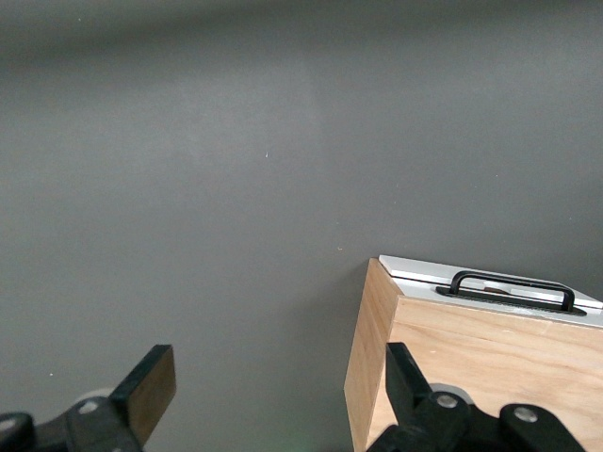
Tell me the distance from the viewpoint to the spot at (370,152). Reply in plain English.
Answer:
Around 61.6 centimeters.
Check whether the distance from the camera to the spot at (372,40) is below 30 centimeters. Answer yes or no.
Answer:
no
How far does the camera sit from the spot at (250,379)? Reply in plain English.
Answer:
Around 68.6 centimeters.
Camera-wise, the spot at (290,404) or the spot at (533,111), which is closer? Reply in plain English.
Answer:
I'd say the spot at (533,111).
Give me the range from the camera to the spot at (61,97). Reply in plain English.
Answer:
It's about 60.7 centimeters away.
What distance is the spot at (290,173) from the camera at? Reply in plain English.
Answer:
Looks like 62.3 centimeters.
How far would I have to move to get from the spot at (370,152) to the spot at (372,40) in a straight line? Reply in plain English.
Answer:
I get 17.8 centimeters.
